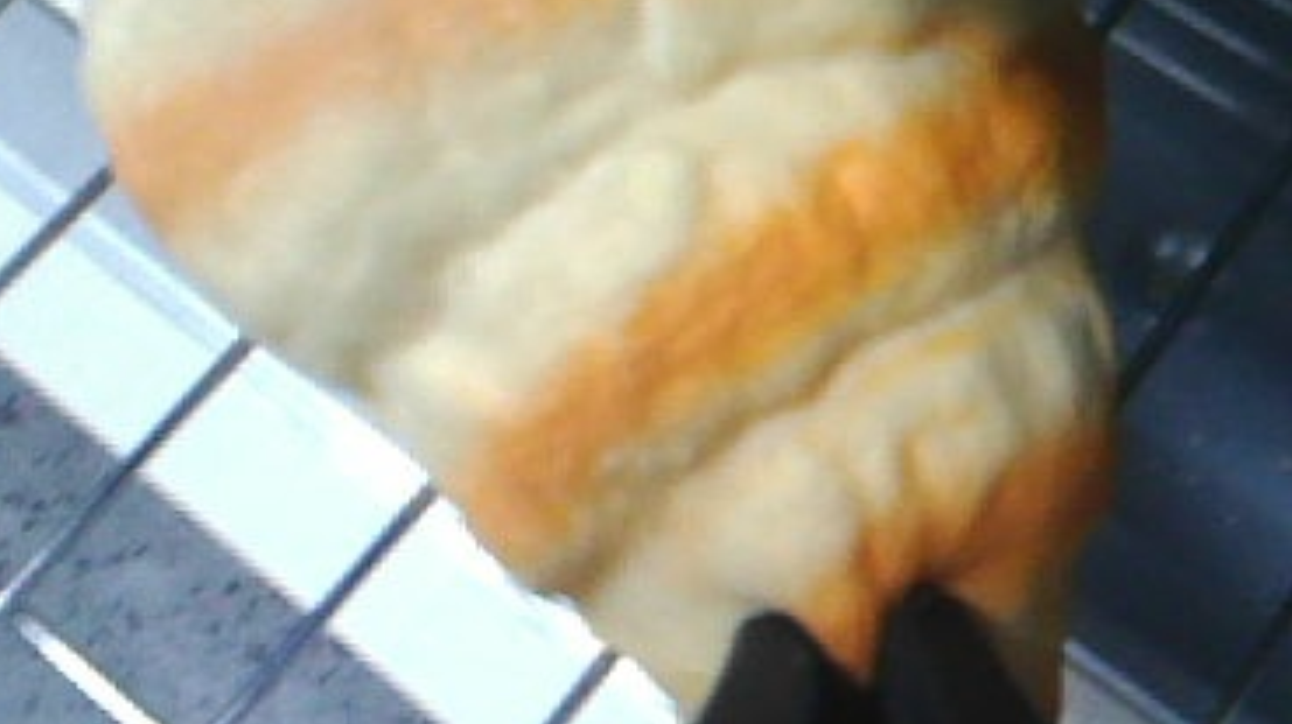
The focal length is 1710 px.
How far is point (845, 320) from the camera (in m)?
0.114
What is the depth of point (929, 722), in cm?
9.5
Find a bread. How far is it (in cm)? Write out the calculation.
Location: (603, 99)
Opposite edges: (89, 90), (1101, 90)
Apparent span = 1101 - 89 = 1012 px
Real span: about 7.2 cm
Depth = focal length * real span / apparent span = 1710 * 7.2 / 1012 = 12.2 cm
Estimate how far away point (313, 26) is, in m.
0.114
